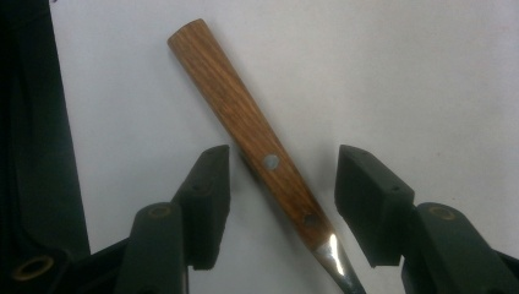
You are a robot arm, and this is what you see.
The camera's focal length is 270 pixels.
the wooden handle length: 9.8 cm
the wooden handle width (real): 1.4 cm
